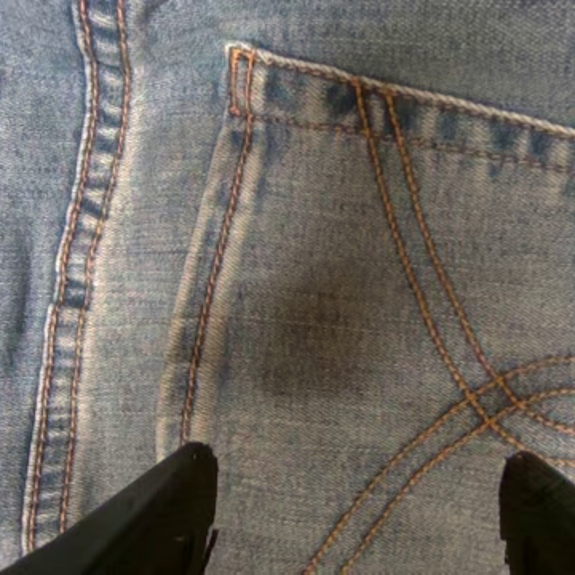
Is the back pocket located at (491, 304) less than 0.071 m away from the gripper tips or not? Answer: Yes
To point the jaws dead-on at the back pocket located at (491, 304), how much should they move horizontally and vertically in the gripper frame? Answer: 0.028 m to the right, 0.022 m up
